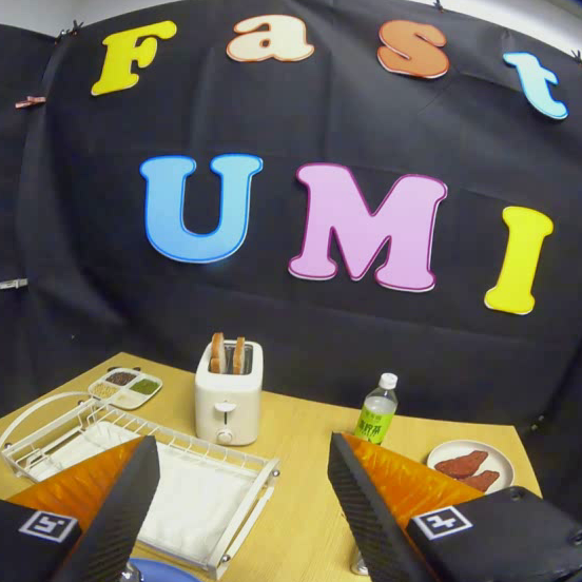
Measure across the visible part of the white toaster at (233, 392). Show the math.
Real size ≈ 11.4 cm
Edge pixels: (195, 392), (260, 392)
Size in pixels = 260 - 195 = 65 px
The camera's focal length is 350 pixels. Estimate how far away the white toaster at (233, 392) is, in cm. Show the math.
Distance from the camera = focal length · real size / size in pixels = 350 · 11.4 / 65 = 61.4 cm
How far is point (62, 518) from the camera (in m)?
0.065
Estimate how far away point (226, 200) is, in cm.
78.7
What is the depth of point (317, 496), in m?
0.487
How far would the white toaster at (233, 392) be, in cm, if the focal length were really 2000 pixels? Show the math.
Distance from the camera = focal length · real size / size in pixels = 2000 · 11.4 / 65 = 350.8 cm
